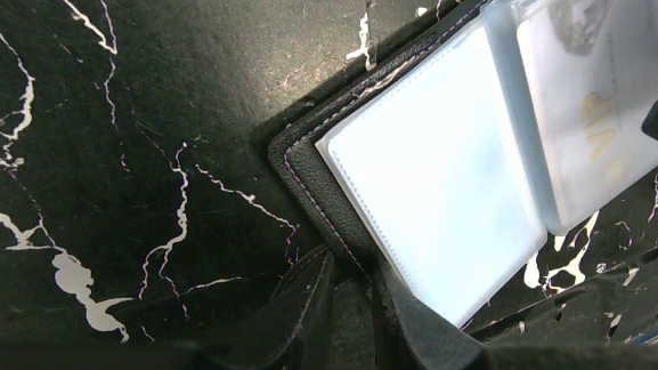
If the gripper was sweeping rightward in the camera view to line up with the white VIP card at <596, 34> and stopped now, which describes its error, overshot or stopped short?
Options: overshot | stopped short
stopped short
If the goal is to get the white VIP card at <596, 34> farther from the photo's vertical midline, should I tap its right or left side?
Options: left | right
left
